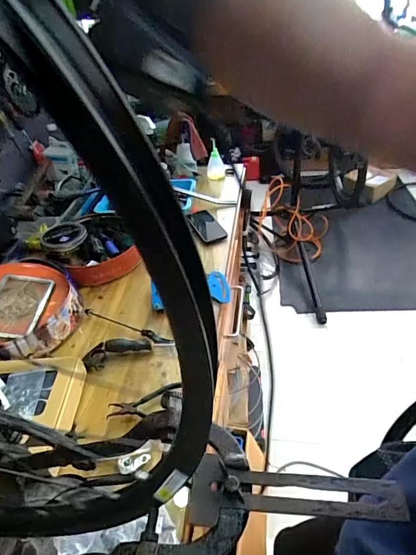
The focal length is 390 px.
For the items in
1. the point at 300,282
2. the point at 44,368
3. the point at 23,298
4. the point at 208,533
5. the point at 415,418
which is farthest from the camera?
the point at 300,282

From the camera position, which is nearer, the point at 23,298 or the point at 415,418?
the point at 23,298

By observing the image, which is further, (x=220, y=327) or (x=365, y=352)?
(x=365, y=352)

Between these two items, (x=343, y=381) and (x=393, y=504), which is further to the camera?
(x=343, y=381)

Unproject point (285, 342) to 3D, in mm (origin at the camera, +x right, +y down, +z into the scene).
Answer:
(393, 327, 1966)

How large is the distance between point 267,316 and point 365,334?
52.3 cm

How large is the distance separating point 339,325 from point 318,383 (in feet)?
1.04

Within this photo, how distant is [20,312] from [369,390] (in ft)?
5.57

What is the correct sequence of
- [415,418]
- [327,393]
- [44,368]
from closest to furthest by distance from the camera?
[44,368] → [415,418] → [327,393]

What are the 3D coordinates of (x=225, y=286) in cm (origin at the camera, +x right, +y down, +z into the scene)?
(4.7, 2.3, 101.8)

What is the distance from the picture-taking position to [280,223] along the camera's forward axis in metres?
2.59

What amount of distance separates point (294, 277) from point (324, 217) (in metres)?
0.62

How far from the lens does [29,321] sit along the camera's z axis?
902 mm

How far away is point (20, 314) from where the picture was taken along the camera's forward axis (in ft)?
2.96

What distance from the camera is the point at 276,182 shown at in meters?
2.32

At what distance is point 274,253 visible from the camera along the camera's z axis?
7.983 ft

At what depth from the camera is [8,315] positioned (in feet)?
2.92

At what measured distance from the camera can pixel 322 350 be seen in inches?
77.96

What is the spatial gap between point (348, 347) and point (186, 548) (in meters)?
1.89

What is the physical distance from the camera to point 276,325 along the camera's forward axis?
1990 millimetres

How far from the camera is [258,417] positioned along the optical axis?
121.2 cm

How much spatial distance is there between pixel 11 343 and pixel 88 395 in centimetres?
20.3

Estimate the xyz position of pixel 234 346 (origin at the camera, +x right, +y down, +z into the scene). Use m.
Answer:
(0.088, 0.232, 1.316)
